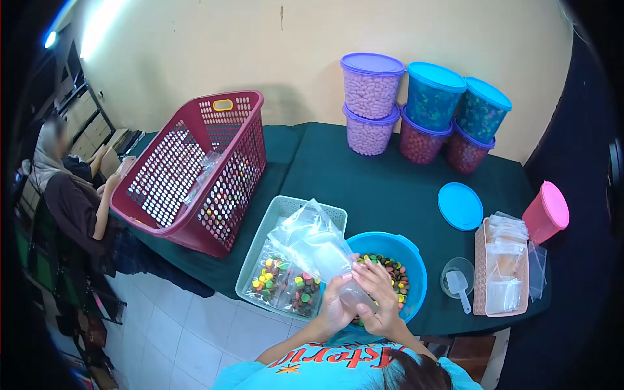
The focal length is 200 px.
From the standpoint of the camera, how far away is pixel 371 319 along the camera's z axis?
220 millimetres

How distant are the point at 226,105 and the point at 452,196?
3.012 feet

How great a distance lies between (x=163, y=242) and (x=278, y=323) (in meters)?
0.861

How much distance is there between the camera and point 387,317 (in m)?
0.228

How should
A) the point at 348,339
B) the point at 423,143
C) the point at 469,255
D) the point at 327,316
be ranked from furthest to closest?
the point at 423,143, the point at 469,255, the point at 348,339, the point at 327,316

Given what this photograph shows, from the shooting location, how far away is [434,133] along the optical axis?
59.2cm

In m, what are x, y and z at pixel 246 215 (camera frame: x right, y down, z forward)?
(-0.244, 0.092, 0.662)

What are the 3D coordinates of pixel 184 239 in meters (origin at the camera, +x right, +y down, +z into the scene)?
(-0.345, 0.131, 0.424)

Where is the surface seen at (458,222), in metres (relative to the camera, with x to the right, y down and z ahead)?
(0.484, 0.116, 0.553)

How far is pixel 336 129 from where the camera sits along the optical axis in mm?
855

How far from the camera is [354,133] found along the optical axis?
2.334 ft

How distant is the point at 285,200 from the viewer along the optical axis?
1.979 feet

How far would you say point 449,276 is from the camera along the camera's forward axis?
0.448 meters

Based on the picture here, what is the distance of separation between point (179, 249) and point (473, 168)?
3.808 feet

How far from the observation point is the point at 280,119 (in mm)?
951

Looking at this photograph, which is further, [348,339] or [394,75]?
[394,75]

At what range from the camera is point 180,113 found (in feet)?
2.151

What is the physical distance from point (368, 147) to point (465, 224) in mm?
466

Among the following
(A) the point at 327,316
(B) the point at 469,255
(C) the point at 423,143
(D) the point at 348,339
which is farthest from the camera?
(C) the point at 423,143

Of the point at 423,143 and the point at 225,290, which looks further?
the point at 423,143

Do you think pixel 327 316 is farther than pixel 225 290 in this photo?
No

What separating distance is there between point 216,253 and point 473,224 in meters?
0.871

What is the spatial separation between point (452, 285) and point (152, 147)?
109.6 cm
